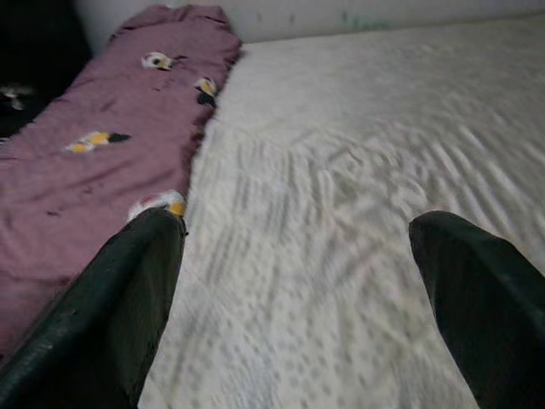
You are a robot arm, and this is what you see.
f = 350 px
Prompt: what depth is the spot at column 49, row 247 at
Tell me briefly.
Response: It's roughly 46.6 cm from the lens.

Prompt: what depth is the spot at column 213, row 249 at
Tell me briefly.
Response: It's roughly 46.0 cm from the lens.

Prompt: what depth is the spot at column 487, row 281 at
Tell me briefly.
Response: It's roughly 6.8 cm from the lens.

Prompt: what depth is the spot at column 348, row 339 at
Tell me briefly.
Response: It's roughly 34.1 cm from the lens.

Prompt: what depth is the spot at column 474, row 100 at
Tell me briefly.
Response: It's roughly 71.5 cm from the lens.

Prompt: what depth is the spot at column 464, row 77 at
Tell me briefly.
Response: It's roughly 81.0 cm from the lens.

Prompt: Where along the depth axis is the spot at column 12, row 247, counting from the camera? Tell me briefly.
Response: It's roughly 47.4 cm from the lens.

